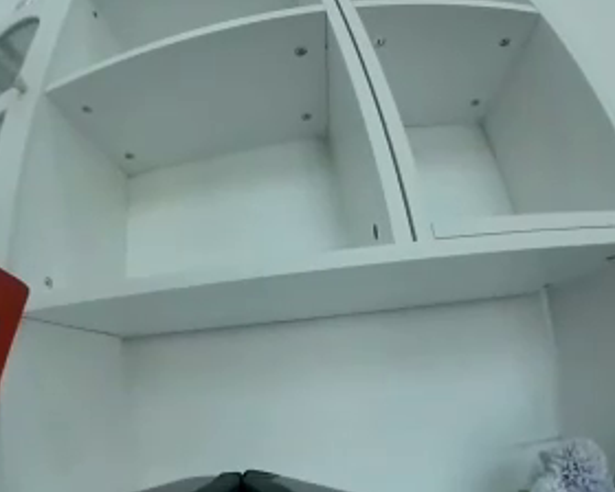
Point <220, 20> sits 0.64 m from the camera.
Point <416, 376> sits 0.45 m from the camera.
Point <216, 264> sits 0.52 m from the camera.
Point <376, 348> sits 0.46 m from the camera.
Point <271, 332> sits 0.48 m from the camera.
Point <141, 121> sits 0.47 m from the camera.
